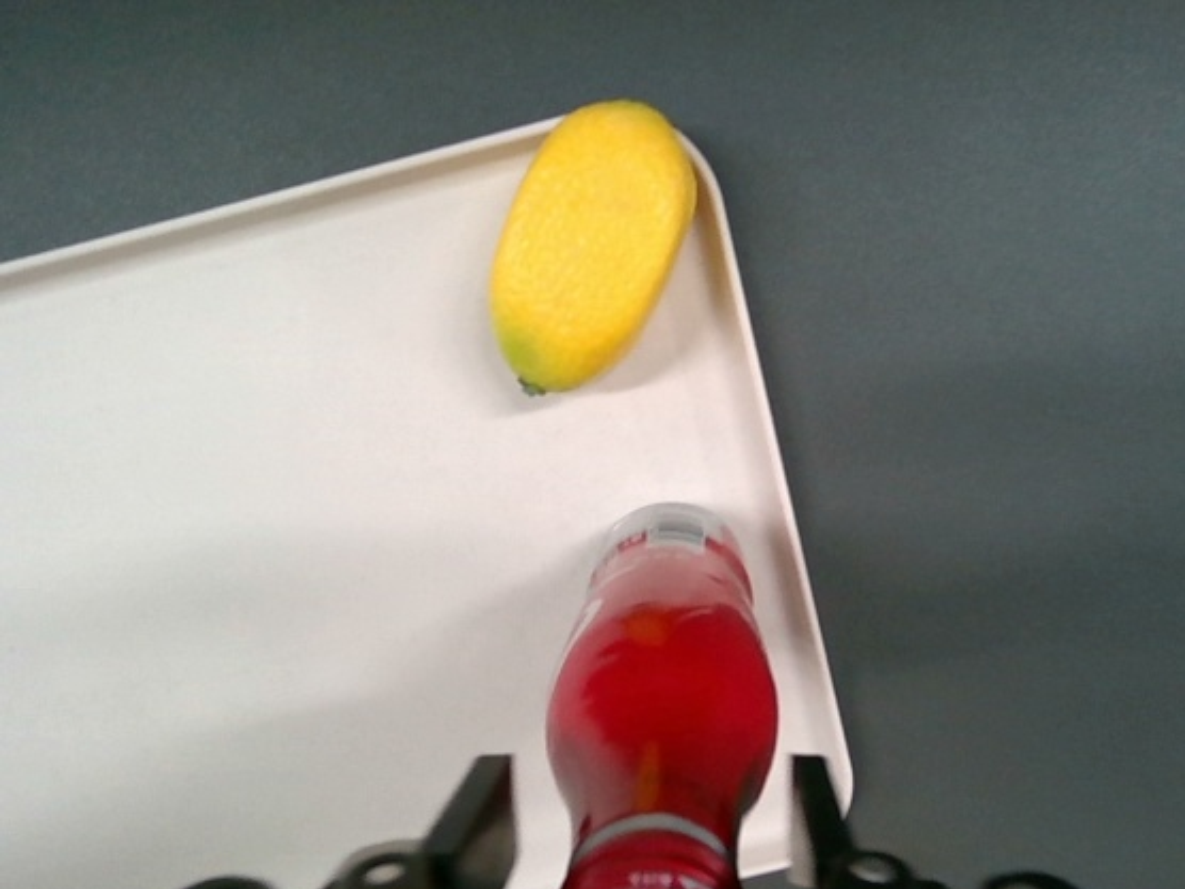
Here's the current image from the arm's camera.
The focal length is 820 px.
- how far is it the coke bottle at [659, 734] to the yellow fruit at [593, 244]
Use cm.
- They're about 13.5 centimeters apart.
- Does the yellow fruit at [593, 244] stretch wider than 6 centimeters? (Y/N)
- N
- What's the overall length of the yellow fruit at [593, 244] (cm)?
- Around 8.8 centimeters long.
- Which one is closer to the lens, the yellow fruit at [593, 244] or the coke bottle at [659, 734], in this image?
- That's the coke bottle.
